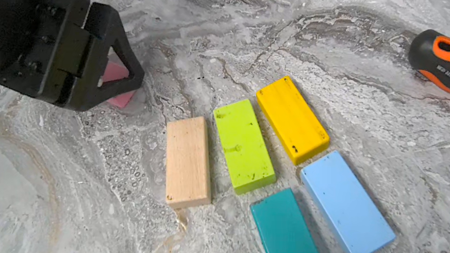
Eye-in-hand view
Q1. The lime block at (245, 146) and the teal block at (289, 249): which is further from the camera?
A1. The lime block

Q2. For my lab report, what is the width of the lime block at (245, 146) (mm)?
A2. 30 mm

Q3. farther from camera: the yellow block at (292, 119) or the light blue block at (345, 207)?
A3. The yellow block

Q4. What would you say the width of the light blue block at (345, 207) is (mm)?
A4. 29 mm

Q5. The lime block at (245, 146) — how long is it (mm)?
A5. 62 mm

